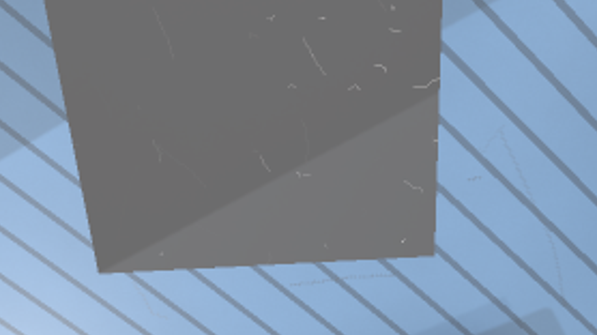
The spot at 447,310 vs the block located at 252,56, which is nearer the lens?
A) the block located at 252,56
B) the spot at 447,310
A

Please tell me the depth of the spot at 428,177 as seen from the camera.
A) 158 millimeters
B) 87 millimeters
A

Tell me how far into the scene the spot at 342,54 sits, measured from the camera.
A) 48 millimeters
B) 147 millimeters
C) 84 millimeters
B

How long would a straight line from the spot at 342,54 to the spot at 26,267 be?
A) 96 millimeters
B) 148 millimeters
B

Give me the direct distance from the block located at 252,56 to the spot at 537,293.
A) 223 millimeters
B) 154 millimeters
C) 467 millimeters
D) 323 millimeters
B

